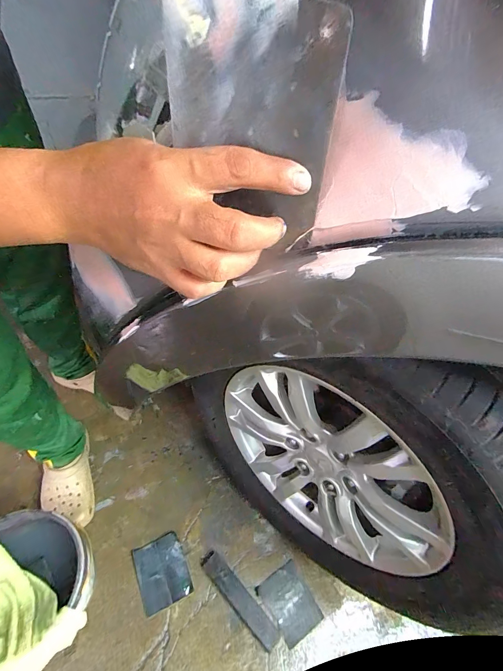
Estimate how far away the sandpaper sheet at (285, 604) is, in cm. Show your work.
Edge pixels: (272, 573), (307, 634)
Real size ~ 17.6 cm
Size in pixels = sqrt((307 - 272)**2 + (634 - 573)**2) = 70 px
Focal length ~ 330 px
Depth = focal length * real size / size in pixels = 330 * 17.6 / 70 = 83.0 cm
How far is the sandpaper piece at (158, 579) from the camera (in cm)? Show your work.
Edge pixels: (153, 540), (170, 605)
Real size ~ 16.6 cm
Size in pixels = sqrt((170 - 153)**2 + (605 - 540)**2) = 67 px
Depth = focal length * real size / size in pixels = 330 * 16.6 / 67 = 81.8 cm
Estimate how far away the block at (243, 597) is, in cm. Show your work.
Edge pixels: (205, 554), (276, 645)
Real size ~ 28.0 cm
Size in pixels = sqrt((276 - 205)**2 + (645 - 554)**2) = 115 px
Depth = focal length * real size / size in pixels = 330 * 28.0 / 115 = 80.3 cm
